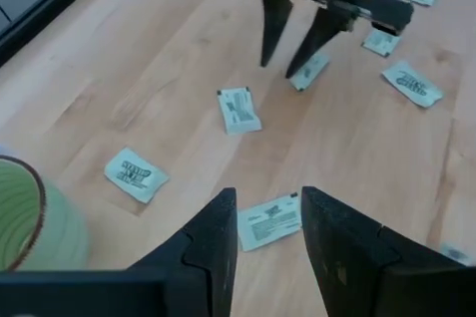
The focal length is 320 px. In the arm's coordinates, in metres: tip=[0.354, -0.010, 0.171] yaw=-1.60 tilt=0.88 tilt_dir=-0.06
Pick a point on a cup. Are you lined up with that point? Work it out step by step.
Cup: at (0, 223)
Spot straight below the gripper: (243, 274)
Offset right in the image ≈ -0.188 m
Offset up in the image ≈ 0.031 m
Image right, in the arm's axes = (cos(yaw), sin(yaw)) = (cos(-1.60), sin(-1.60)) = (-0.029, -1.000)
Image up, in the arm's axes = (-sin(yaw), cos(yaw)) = (1.000, -0.029)
Move = offset right × image right + offset up × image up = -0.188 × (-0.029, -1.000) + 0.031 × (1.000, -0.029) = (0.036, 0.187) m
Goal = tip + move = (0.354, -0.010) + (0.036, 0.187) = (0.390, 0.177) m
Distance to move = √(0.036² + 0.187²) = 0.190 m
Lined up (within 0.02 m)? 0.190 ≥ 0.02, so no
